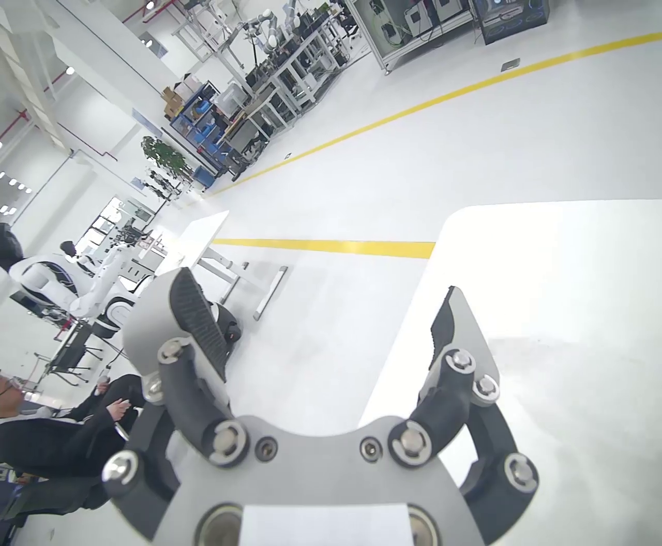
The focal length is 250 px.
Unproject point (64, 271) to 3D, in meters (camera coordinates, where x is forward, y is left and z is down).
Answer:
(1.206, 1.353, -0.023)

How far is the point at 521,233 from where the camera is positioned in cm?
41.6

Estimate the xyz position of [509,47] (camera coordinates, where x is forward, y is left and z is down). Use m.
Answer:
(1.686, -1.410, -1.733)

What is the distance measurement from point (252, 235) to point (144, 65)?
17.504 ft

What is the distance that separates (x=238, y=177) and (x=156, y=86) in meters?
2.905

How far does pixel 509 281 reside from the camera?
39.2cm

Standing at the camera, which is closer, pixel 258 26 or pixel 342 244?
pixel 342 244

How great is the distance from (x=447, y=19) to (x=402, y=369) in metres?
3.348

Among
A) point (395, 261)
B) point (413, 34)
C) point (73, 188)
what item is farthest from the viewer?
point (73, 188)

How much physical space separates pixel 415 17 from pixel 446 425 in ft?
11.829

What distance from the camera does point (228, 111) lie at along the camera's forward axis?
4520mm

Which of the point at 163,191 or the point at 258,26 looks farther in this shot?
the point at 163,191

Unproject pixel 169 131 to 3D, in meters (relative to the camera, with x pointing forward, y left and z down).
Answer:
(5.249, 3.397, -3.200)

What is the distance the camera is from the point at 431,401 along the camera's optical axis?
0.072 meters

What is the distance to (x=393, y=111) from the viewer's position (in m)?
2.278

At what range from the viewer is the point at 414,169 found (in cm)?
165.5

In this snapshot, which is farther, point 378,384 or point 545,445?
point 378,384

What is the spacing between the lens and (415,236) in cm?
135.3

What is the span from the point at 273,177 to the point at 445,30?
2.473 m

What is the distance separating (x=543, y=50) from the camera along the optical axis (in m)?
1.444

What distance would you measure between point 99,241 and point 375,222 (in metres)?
7.009

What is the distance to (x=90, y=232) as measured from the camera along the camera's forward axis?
218.11 inches

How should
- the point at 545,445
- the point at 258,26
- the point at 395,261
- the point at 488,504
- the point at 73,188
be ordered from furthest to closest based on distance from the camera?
the point at 73,188
the point at 258,26
the point at 395,261
the point at 545,445
the point at 488,504
